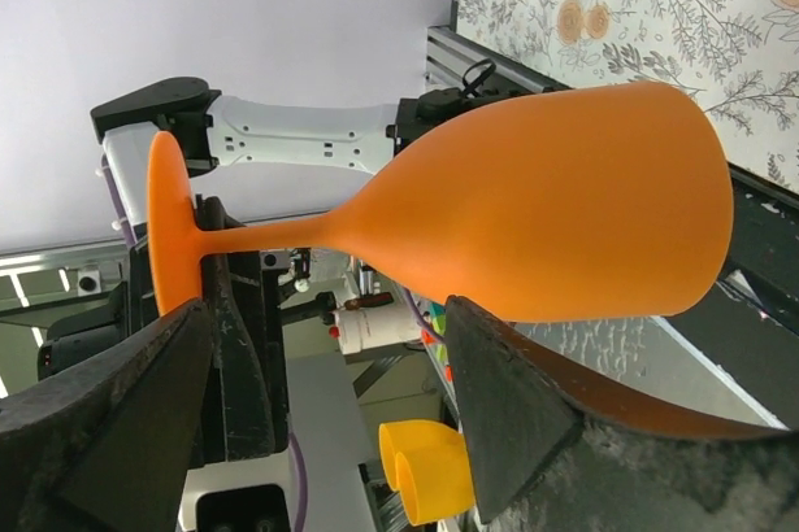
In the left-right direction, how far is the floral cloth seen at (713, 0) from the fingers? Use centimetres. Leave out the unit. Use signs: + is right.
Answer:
+24.3
